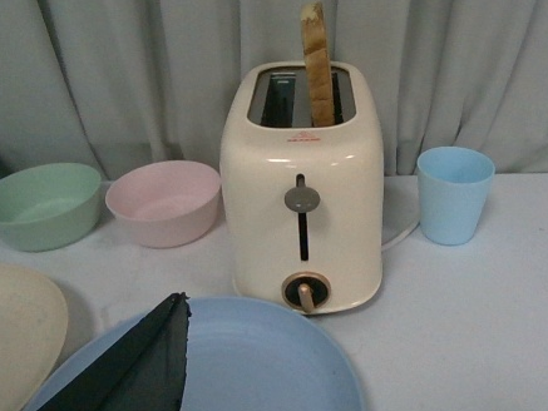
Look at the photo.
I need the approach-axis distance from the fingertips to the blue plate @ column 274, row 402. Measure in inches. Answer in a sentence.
The approach depth from the fingertips to the blue plate @ column 274, row 402 is about 6.2 in.
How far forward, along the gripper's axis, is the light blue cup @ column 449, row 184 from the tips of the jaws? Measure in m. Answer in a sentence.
To be level with the light blue cup @ column 449, row 184, the gripper must still advance 0.334 m.
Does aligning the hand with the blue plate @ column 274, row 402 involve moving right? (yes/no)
no
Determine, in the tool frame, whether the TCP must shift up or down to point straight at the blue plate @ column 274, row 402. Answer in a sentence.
In gripper coordinates, pointing straight at the blue plate @ column 274, row 402 requires the gripper to move down.
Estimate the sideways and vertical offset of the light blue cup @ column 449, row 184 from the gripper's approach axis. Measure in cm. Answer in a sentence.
Aligning the claw with the light blue cup @ column 449, row 184 in the gripper's frame takes 10.2 cm to the right and 16.8 cm down.
